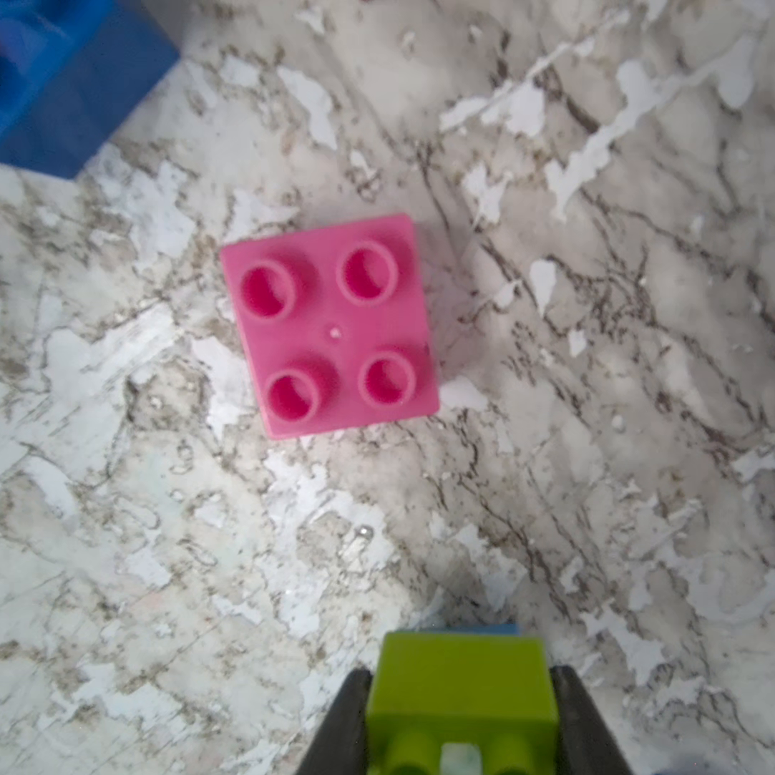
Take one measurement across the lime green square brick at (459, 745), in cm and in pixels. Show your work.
Real size: about 2.9 cm
Opposite edges: (369, 745), (556, 745)
Size in pixels = 556 - 369 = 187 px
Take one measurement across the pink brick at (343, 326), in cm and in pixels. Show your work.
Real size: about 3.0 cm
Opposite edges: (244, 345), (425, 312)
Size in pixels = sqrt((425 - 244)^2 + (345 - 312)^2) = 184 px
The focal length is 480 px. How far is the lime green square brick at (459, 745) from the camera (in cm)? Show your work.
Depth = focal length * real size / size in pixels = 480 * 2.9 / 187 = 7.4 cm
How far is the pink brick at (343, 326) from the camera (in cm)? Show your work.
Depth = focal length * real size / size in pixels = 480 * 3.0 / 184 = 7.8 cm
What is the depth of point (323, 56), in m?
0.086
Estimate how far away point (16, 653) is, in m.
0.120
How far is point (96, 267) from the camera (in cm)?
9.5
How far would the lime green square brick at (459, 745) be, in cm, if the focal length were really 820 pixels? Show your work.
Depth = focal length * real size / size in pixels = 820 * 2.9 / 187 = 12.7 cm
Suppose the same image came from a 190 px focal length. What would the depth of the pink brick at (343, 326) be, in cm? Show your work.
Depth = focal length * real size / size in pixels = 190 * 3.0 / 184 = 3.1 cm
